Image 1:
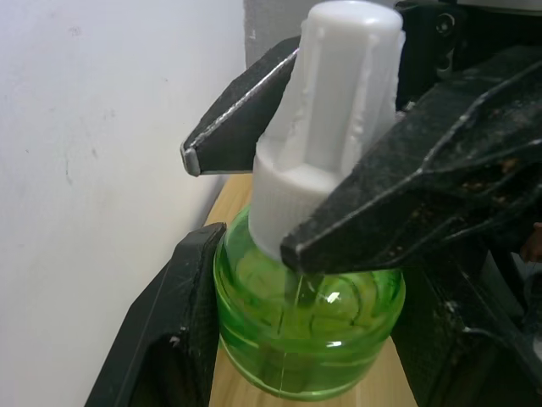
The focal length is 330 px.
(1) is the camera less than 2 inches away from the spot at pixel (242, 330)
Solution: no
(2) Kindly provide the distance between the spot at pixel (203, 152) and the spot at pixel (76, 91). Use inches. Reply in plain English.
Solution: I get 8.4 inches.
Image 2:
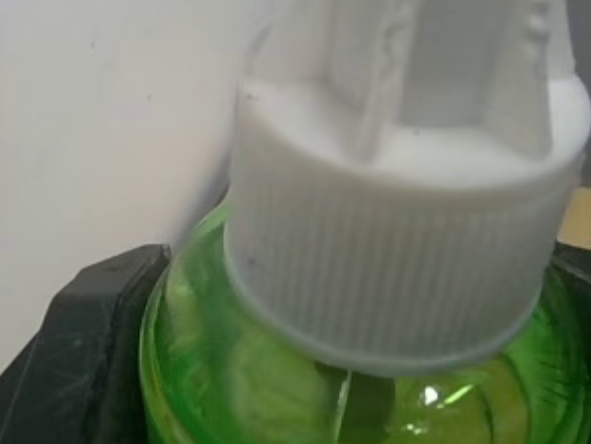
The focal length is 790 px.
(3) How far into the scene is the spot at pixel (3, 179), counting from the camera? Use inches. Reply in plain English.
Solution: Close to 11.1 inches.
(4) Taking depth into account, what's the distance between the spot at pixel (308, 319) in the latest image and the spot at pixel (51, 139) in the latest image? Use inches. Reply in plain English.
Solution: I'd say 10.7 inches.
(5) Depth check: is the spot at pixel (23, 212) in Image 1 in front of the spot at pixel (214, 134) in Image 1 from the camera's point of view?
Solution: no
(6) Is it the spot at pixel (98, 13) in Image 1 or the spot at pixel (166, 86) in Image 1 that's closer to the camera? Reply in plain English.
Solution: The spot at pixel (98, 13) in Image 1, I think.
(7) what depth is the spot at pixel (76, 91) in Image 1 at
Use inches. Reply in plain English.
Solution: Close to 9.0 inches.
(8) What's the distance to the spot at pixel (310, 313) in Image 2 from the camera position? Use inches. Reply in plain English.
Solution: Roughly 2.4 inches from the viewpoint.
